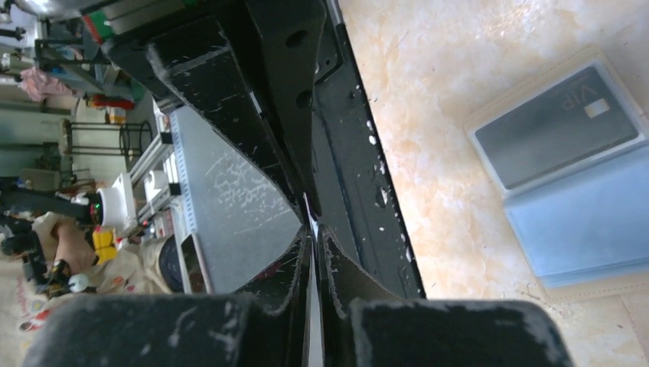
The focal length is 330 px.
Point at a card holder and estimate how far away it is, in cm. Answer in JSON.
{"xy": [566, 176], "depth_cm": 23.2}
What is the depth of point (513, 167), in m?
0.257
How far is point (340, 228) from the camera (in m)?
0.394
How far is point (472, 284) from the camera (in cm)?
29.1
